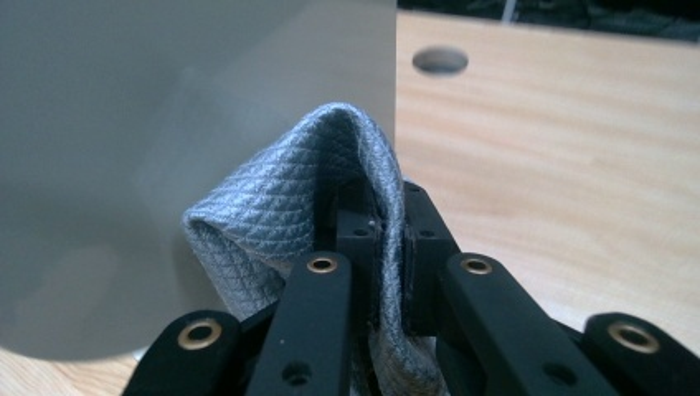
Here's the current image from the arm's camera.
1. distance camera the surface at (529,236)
0.201 m.
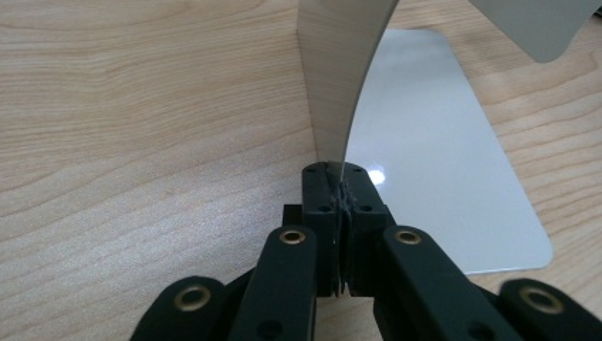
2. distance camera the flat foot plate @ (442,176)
0.128 m.
